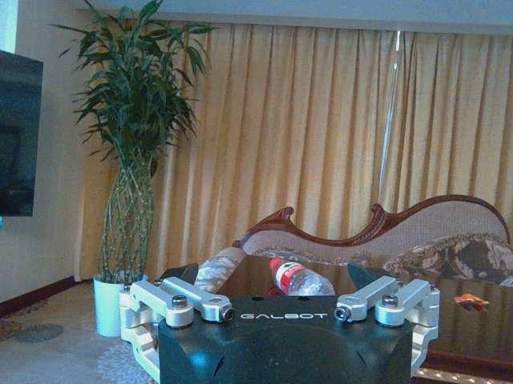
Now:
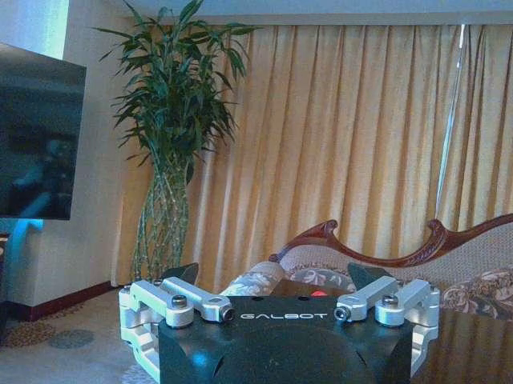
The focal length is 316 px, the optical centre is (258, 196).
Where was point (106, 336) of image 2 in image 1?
[75, 328]
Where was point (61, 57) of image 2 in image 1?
[13, 50]
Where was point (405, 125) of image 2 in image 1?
[351, 120]
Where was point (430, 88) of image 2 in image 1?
[373, 87]
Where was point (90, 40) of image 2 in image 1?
[43, 32]
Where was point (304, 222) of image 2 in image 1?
[263, 210]
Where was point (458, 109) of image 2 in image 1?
[395, 106]
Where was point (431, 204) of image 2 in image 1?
[374, 190]
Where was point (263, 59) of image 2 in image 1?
[221, 56]
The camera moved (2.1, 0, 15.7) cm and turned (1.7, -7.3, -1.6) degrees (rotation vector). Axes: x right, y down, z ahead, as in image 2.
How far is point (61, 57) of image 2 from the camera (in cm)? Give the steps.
In image 1: (13, 50)
Lens distortion: small
Corrected for the turn = (13, 50) rotated by (-1.7, 7.3, 1.6) degrees = (78, 67)
Shift in x = 78 - 61 = 17 px
Pixels from centre = 78 - 258 = -180 px
Depth = (focal length × move right - pixels from centre × move ahead) / shift = (316 × 2.1 - (-180) × 15.7) / 17 = (663.6 - (-2826)) / 17 = 3489.6 / 17 = 205.3 cm
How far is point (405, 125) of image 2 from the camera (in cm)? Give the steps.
In image 1: (351, 120)
Lens distortion: small
Corrected for the turn = (351, 120) rotated by (-1.7, 7.3, 1.6) degrees = (398, 130)
Shift in x = 398 - 405 = -7 px, too small to triangulate
Depth ≈ 225.9 cm
